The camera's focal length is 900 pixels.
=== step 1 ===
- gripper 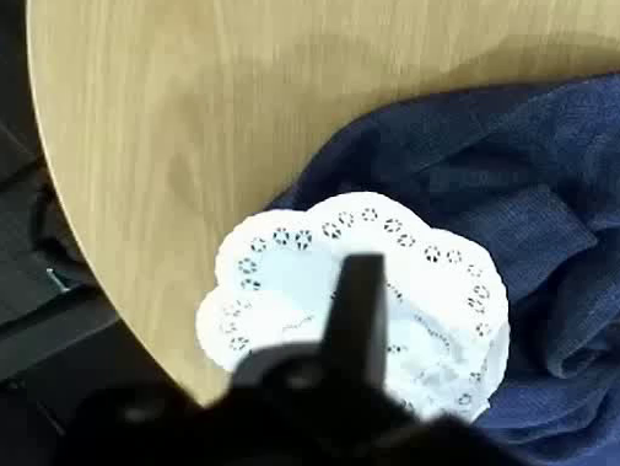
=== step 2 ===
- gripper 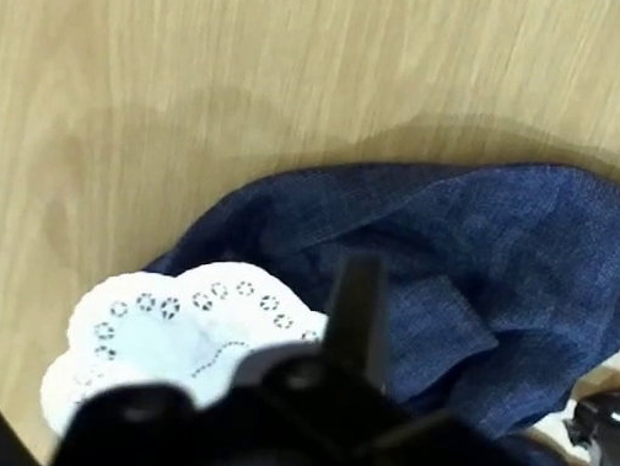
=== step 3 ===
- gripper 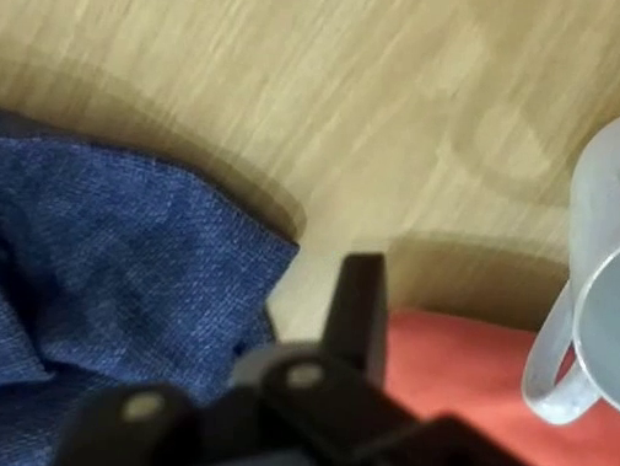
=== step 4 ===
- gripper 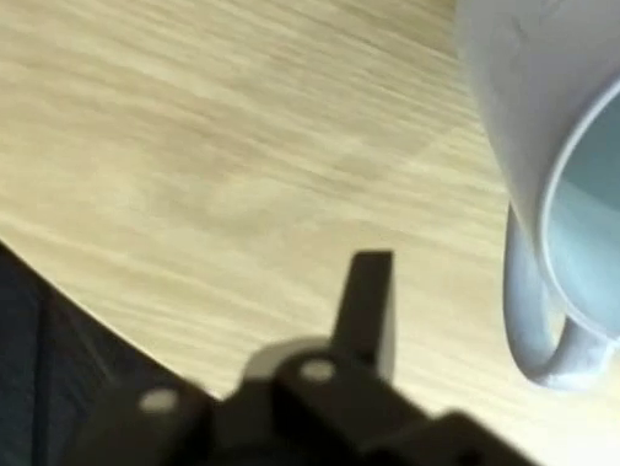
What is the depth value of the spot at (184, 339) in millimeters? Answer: 378 millimeters
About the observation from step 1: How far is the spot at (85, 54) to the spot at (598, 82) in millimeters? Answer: 368 millimeters
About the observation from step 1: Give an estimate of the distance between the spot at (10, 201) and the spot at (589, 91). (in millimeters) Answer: 1416 millimeters
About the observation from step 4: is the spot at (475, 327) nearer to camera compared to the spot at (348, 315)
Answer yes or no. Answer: no
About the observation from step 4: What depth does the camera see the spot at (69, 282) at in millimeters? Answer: 359 millimeters
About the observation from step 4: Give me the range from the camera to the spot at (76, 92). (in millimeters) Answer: 312 millimeters
